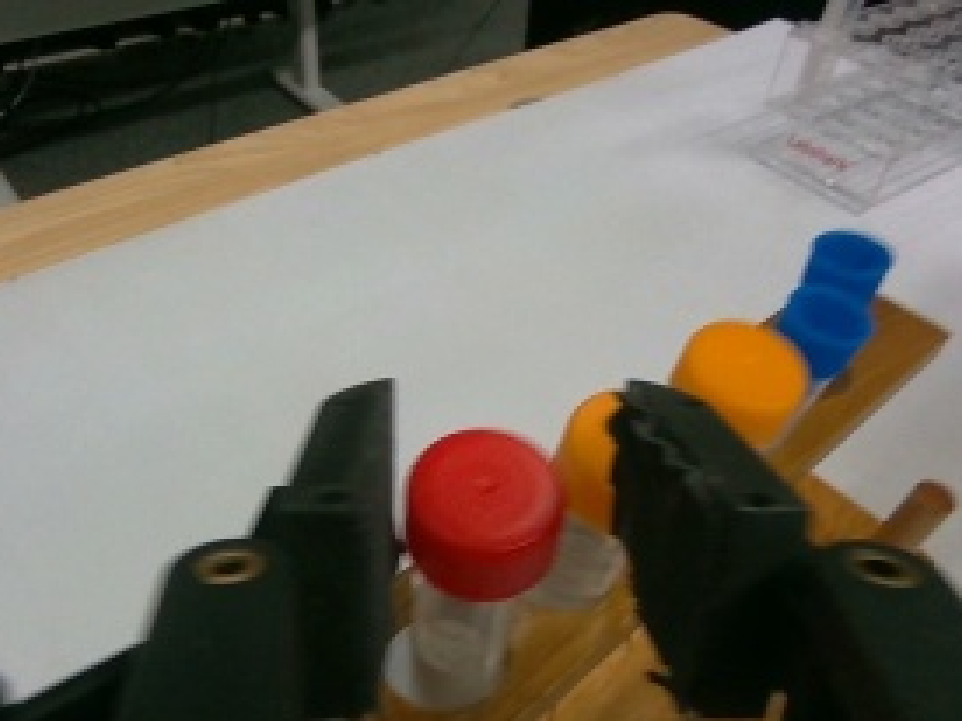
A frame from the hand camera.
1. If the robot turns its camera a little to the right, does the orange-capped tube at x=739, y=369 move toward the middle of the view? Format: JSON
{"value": "yes"}
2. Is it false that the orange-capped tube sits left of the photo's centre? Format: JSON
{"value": "yes"}
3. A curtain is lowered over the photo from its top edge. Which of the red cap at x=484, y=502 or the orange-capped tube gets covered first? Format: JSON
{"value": "the orange-capped tube"}
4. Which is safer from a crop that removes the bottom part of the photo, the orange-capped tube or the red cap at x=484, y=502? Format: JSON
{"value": "the orange-capped tube"}
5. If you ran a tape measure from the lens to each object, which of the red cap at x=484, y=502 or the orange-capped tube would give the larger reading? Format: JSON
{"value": "the orange-capped tube"}
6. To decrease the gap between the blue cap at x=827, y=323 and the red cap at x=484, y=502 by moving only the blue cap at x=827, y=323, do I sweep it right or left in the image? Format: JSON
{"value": "left"}
